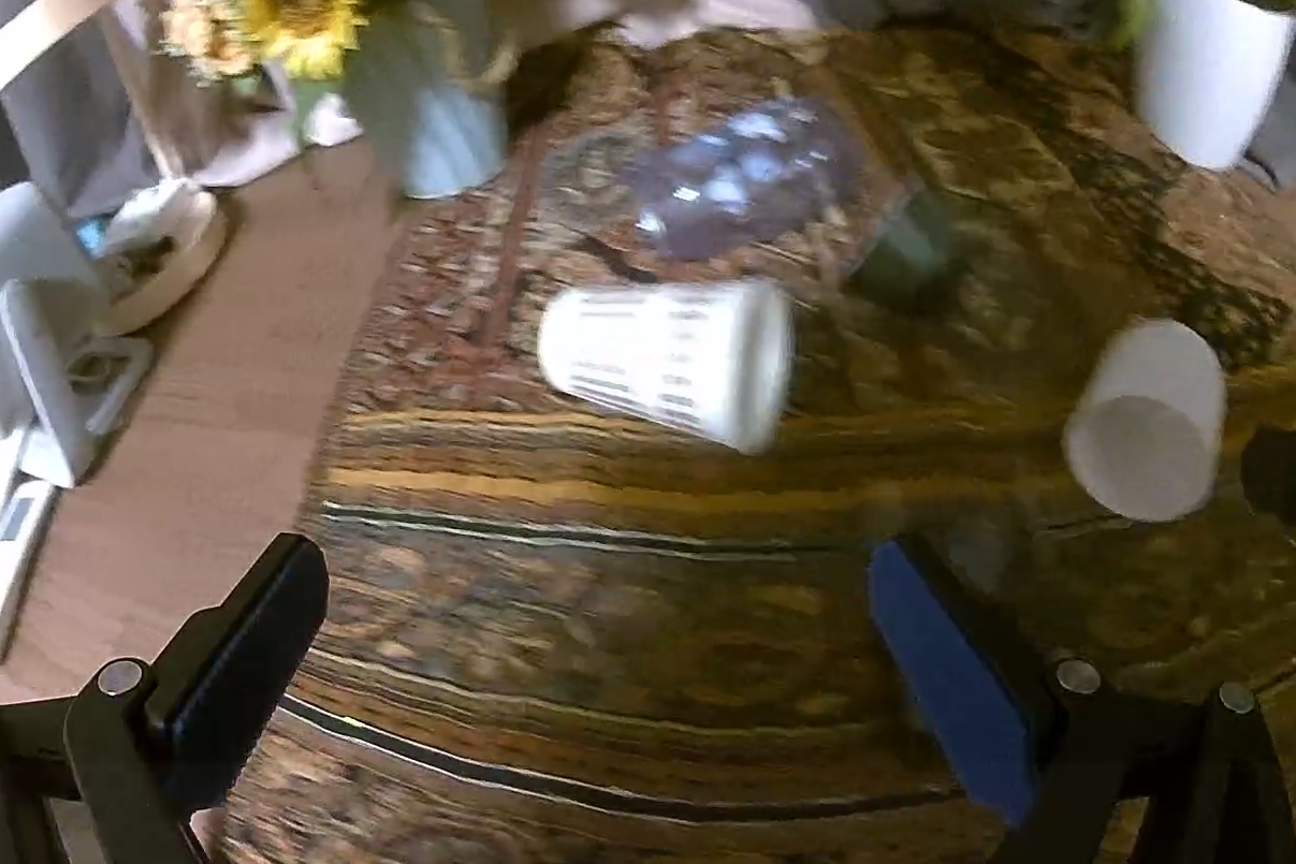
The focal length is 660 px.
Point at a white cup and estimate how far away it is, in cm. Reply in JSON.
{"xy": [698, 360], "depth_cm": 24.8}
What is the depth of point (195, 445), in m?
0.36
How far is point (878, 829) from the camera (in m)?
0.17
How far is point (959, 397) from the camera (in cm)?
27.4
